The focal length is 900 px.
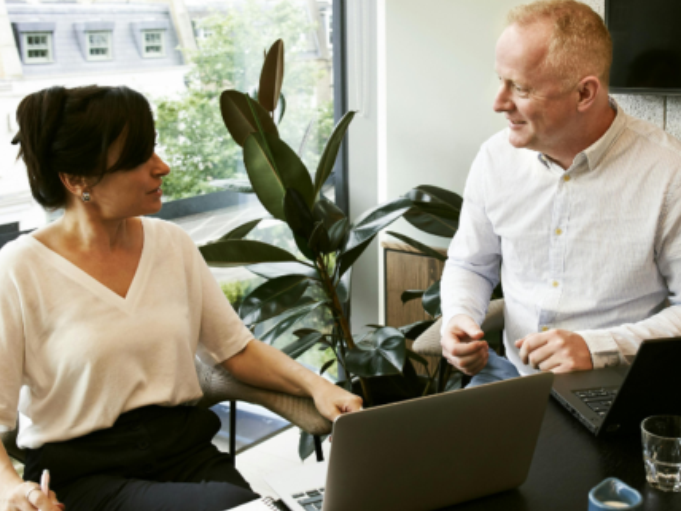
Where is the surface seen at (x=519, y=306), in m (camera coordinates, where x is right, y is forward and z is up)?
(0.42, 2.08, -0.12)

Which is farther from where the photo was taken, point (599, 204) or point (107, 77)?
point (107, 77)

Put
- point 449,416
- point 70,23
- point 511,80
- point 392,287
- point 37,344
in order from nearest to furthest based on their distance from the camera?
point 449,416 → point 37,344 → point 511,80 → point 70,23 → point 392,287

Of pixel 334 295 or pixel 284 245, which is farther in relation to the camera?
pixel 284 245

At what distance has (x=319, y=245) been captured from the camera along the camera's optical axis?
2677 mm

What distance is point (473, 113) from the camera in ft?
10.6

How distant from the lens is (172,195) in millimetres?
3021

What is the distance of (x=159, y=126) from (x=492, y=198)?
4.14 feet

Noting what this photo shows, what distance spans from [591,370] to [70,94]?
42.4 inches

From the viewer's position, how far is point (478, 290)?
2.18m

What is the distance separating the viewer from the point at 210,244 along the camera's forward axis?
8.50 feet

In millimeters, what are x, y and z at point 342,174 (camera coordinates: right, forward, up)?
(12, 3631, 330)

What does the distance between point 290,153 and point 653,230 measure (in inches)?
43.9

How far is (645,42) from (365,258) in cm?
147

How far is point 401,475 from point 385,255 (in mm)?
2411

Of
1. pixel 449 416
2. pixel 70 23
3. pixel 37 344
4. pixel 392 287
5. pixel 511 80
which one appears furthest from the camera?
pixel 392 287

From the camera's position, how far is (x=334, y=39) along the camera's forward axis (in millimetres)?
3556

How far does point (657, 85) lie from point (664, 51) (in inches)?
4.0

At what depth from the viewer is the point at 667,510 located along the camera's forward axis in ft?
3.69

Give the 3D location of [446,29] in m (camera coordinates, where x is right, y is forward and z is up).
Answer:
(0.39, 3.24, 0.83)

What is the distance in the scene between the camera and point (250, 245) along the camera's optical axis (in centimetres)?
262

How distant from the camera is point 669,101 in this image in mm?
2677
